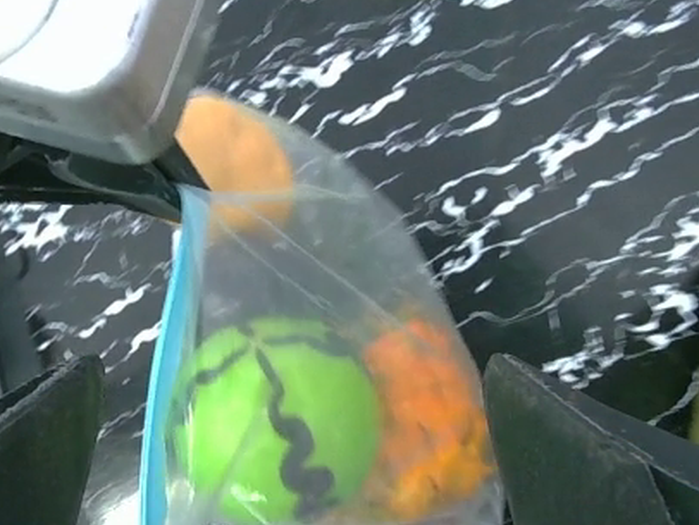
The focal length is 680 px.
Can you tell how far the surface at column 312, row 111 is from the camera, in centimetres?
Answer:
52.7 centimetres, roughly.
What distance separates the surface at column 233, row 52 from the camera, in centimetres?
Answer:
It's roughly 56.5 centimetres from the lens.
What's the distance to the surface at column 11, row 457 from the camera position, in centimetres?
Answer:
Looks like 9.6 centimetres.
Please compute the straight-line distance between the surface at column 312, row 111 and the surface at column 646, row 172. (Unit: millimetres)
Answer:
Somewhere around 243 millimetres.
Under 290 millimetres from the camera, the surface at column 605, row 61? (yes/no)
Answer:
no
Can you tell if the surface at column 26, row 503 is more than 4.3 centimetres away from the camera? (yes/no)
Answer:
yes
